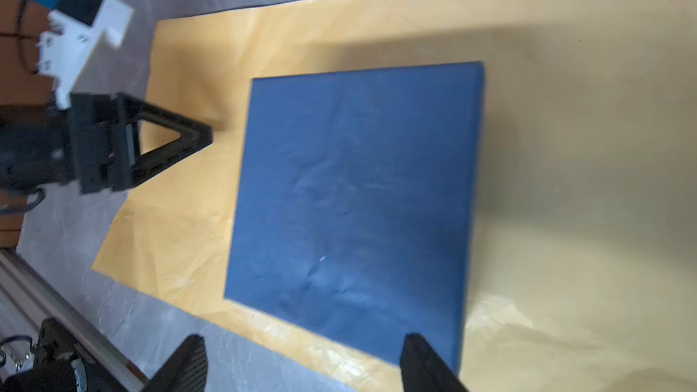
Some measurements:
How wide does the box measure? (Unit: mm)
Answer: 132
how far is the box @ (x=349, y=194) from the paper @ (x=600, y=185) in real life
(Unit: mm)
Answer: 137
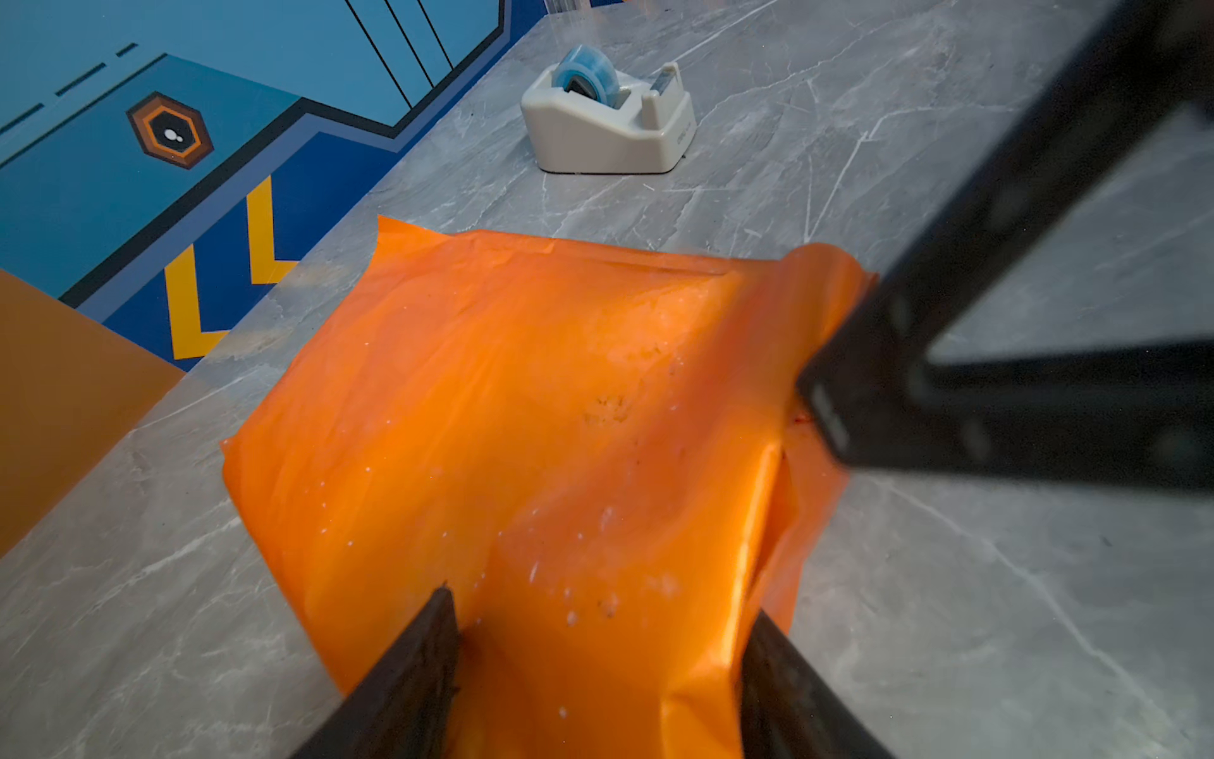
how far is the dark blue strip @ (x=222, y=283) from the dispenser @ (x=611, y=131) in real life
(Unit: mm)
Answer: 355
